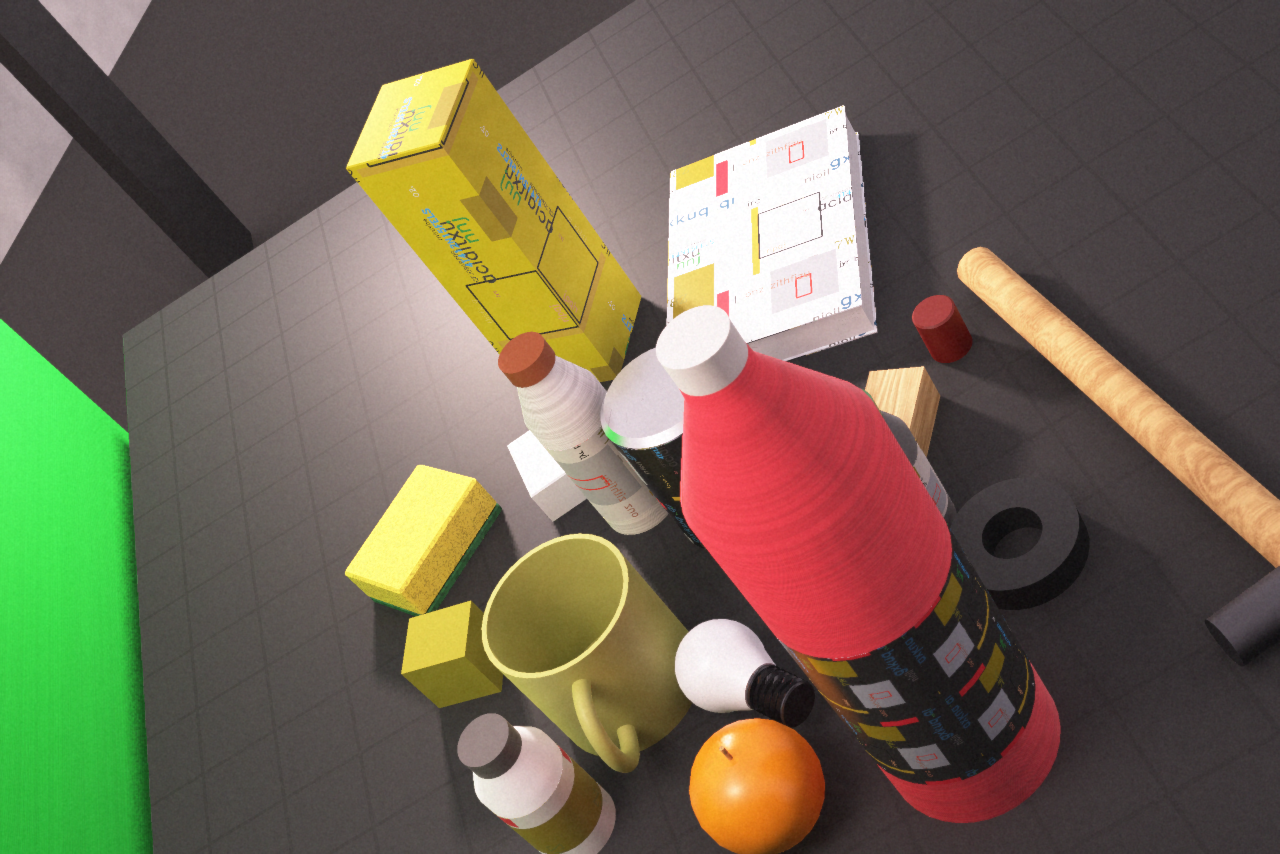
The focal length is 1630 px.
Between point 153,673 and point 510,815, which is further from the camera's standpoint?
point 153,673

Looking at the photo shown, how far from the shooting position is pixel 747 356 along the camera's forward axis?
1.964 ft

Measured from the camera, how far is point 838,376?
0.996 m

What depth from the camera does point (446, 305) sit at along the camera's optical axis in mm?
1239

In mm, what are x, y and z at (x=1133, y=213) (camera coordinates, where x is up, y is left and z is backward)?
(126, -291, -963)

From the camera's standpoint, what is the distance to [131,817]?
1.166 metres

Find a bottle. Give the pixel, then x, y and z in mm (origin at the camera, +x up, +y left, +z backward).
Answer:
(536, 787), at (-181, 52, -819)

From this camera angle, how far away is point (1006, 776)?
2.459 feet

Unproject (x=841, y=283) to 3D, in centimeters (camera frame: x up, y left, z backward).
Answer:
(8.8, -12.4, -100.6)

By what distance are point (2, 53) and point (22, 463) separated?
1.389m

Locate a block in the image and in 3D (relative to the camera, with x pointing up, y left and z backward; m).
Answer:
(450,656), at (-0.133, 0.110, -0.946)

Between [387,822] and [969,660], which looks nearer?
[969,660]

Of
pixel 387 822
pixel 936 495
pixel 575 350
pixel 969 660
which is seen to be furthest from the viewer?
pixel 575 350

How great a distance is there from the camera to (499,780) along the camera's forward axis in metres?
0.816

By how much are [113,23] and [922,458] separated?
3.528m

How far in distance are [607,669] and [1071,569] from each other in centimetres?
24.1

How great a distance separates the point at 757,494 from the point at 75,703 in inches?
29.55

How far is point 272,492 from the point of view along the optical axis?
119.8cm

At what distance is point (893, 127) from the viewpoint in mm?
1117
